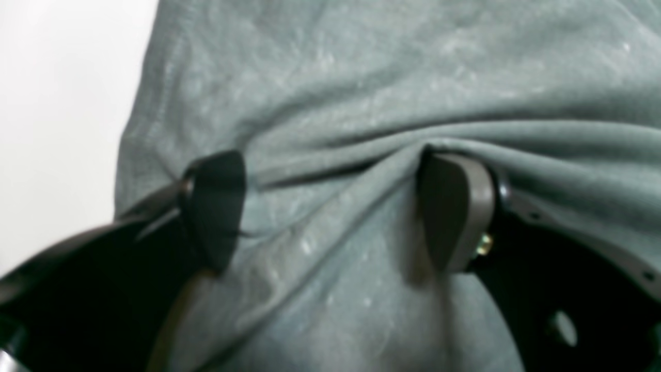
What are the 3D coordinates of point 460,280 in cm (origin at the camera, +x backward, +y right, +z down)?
(-9.3, 4.2, 3.1)

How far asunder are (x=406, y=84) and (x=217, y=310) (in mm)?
101

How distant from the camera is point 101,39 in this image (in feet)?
0.330

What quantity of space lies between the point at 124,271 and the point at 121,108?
74mm

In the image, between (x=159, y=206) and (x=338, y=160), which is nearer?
(x=159, y=206)

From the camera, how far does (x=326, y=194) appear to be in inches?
3.88

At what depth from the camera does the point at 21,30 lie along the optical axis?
0.098 m

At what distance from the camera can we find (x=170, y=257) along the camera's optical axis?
0.231 ft

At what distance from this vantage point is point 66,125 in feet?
0.332

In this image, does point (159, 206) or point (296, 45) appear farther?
point (296, 45)

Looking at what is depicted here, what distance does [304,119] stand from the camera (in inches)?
3.92

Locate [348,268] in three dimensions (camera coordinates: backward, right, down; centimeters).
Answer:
(-9.7, 0.4, 2.7)

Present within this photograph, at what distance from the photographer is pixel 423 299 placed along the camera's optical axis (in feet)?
0.314

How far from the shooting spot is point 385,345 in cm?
9.5

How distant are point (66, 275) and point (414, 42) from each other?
0.376 feet

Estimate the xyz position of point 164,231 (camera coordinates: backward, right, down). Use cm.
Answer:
(-6.8, -4.1, 1.0)

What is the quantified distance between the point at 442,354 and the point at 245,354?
0.066 m

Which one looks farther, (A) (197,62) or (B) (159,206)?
(A) (197,62)

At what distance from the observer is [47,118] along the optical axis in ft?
0.330

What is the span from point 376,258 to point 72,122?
0.121 m

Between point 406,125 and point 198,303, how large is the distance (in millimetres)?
93
